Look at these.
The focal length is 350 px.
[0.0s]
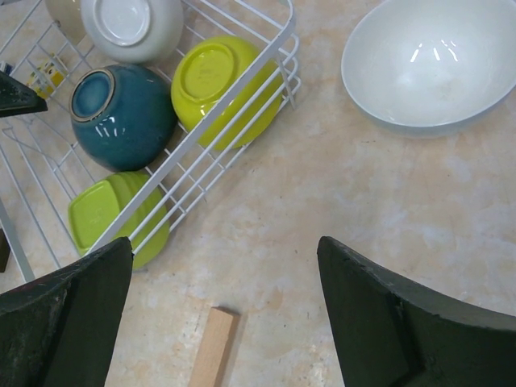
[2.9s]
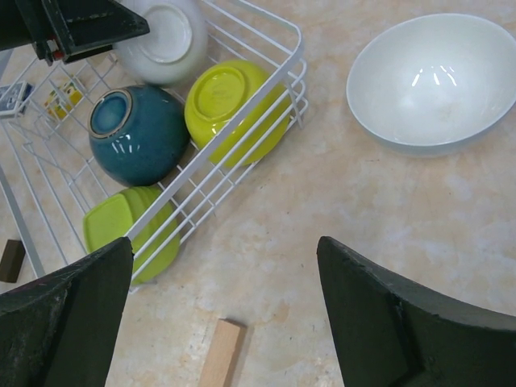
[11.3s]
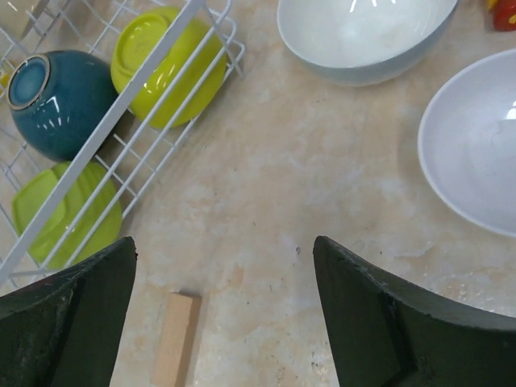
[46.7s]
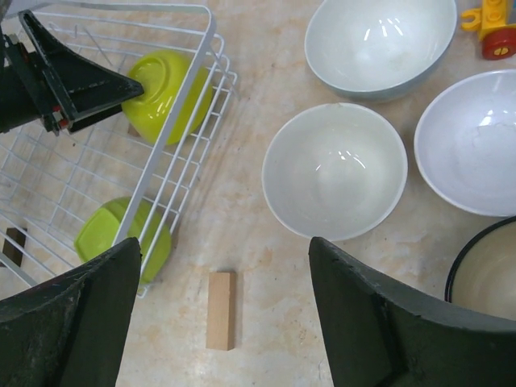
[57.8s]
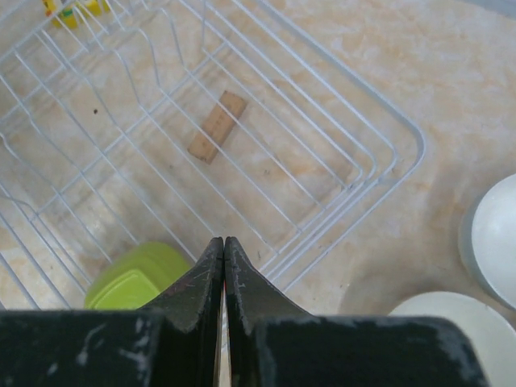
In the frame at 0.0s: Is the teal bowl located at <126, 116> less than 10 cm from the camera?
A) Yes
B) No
B) No
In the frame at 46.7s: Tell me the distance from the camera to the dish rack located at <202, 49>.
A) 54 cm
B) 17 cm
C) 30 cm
C) 30 cm
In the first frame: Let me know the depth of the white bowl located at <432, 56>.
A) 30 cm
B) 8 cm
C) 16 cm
A) 30 cm
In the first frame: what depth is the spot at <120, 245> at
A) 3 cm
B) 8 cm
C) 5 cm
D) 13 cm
D) 13 cm
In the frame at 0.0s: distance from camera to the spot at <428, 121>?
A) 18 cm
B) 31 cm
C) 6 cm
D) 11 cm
B) 31 cm
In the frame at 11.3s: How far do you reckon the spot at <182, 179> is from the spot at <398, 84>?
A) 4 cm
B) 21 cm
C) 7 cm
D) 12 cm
B) 21 cm
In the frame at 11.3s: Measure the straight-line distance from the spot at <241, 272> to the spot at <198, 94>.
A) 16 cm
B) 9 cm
A) 16 cm
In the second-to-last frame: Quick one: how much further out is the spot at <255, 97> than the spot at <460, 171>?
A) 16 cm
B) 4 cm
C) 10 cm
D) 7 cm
C) 10 cm
